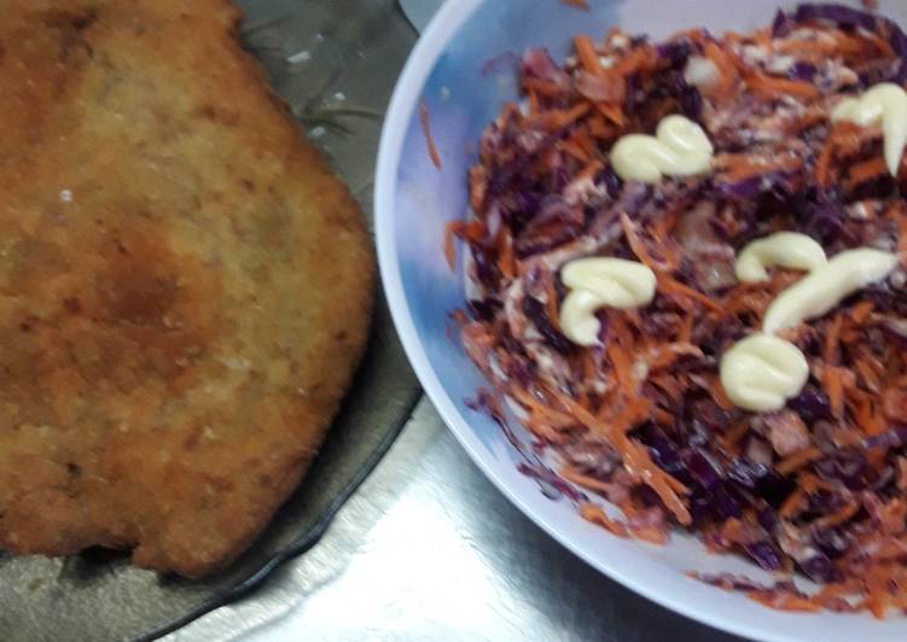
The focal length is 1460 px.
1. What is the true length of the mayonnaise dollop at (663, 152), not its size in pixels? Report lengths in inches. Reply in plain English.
Physically, the mayonnaise dollop at (663, 152) is about 1.3 inches in length.
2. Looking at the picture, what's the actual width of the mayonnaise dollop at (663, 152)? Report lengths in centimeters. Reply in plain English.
Edge to edge, the mayonnaise dollop at (663, 152) spans 1.8 centimeters.
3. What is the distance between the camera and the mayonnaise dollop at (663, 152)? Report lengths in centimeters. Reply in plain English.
Seen from the camera, the mayonnaise dollop at (663, 152) lies at a depth of 49.3 centimeters.
